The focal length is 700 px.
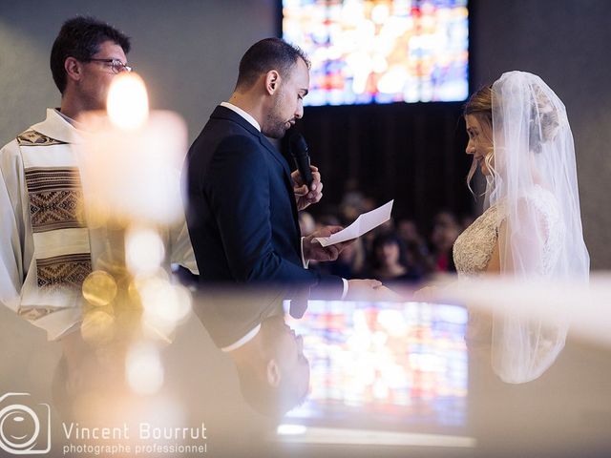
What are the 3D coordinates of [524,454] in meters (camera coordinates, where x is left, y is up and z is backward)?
(-0.24, -0.24, -0.76)

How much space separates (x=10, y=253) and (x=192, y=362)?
85 centimetres

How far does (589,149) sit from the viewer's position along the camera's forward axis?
557cm

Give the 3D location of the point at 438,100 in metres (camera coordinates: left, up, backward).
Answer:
(-1.11, 1.07, -5.84)

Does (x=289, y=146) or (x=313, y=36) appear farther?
(x=313, y=36)

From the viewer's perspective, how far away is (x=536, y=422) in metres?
0.85

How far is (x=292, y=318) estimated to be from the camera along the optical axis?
4.63 ft

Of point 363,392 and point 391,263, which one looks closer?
point 363,392

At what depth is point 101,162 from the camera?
186 cm

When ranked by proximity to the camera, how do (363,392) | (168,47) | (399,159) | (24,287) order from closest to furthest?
(363,392)
(24,287)
(168,47)
(399,159)

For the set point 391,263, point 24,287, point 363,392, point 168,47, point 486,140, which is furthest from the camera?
point 168,47

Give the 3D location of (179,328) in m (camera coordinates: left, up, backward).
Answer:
(0.24, -0.19, -1.35)

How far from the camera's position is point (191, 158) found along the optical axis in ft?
5.69

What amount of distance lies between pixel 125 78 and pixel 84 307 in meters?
0.71

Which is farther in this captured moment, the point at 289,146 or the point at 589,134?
the point at 589,134

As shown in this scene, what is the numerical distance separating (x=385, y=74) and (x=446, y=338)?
4825 millimetres

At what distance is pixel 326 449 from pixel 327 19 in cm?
556

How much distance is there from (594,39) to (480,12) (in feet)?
3.00

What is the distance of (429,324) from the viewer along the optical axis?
155 centimetres

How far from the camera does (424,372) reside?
1.06 meters

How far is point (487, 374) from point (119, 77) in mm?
1341

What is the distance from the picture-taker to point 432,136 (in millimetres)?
6875

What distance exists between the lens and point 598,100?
553cm
